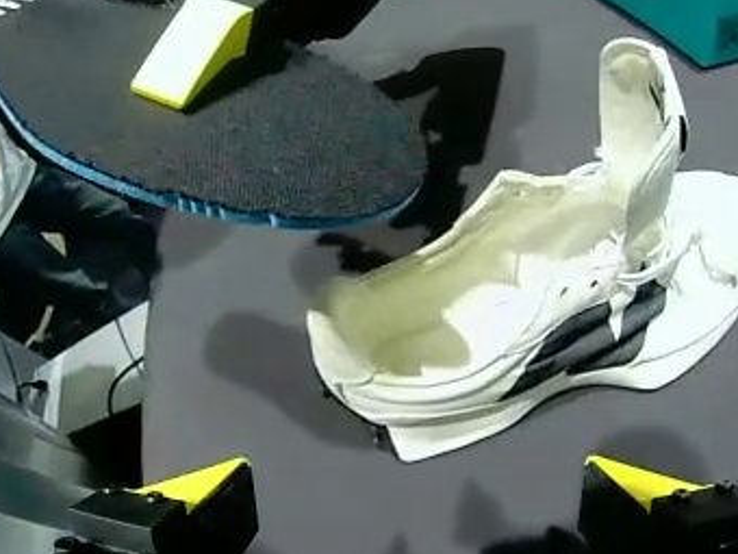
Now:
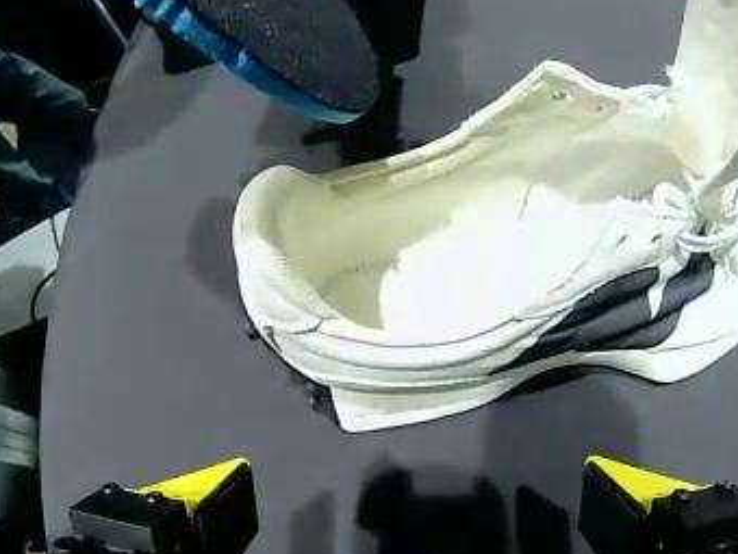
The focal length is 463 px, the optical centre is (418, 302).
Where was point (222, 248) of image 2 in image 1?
[297, 330]
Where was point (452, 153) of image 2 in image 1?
[450, 246]
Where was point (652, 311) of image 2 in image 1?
[615, 335]
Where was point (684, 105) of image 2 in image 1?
[616, 174]
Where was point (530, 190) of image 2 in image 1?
[519, 257]
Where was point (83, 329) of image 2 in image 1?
[178, 410]
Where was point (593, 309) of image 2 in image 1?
[562, 341]
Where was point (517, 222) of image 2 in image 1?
[513, 285]
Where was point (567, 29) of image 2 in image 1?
[545, 103]
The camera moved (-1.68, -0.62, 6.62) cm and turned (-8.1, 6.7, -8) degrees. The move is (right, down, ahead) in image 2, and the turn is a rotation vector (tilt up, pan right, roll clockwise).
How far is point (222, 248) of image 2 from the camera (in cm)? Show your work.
Match in image 1: (297, 330)
Lens distortion: too large to triangulate
Estimated depth ≈ 26.5 cm
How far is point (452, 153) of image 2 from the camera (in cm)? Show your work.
Match in image 1: (450, 246)
Lens distortion: small
Corrected for the turn = (450, 246) rotated by (8.1, -6.7, 8) degrees = (408, 180)
Parallax in x = 408 − 452 = -44 px
Pixels from centre = 408 − 418 = -10 px
Depth = (focal length × move right − pixels from centre × move ahead) ÷ parallax = (463 × (-1.68) − (-10) × 6.62) ÷ (-44) = (-777.84 − (-66.2)) ÷ (-44) = -711.64 ÷ (-44) = 16.2 cm
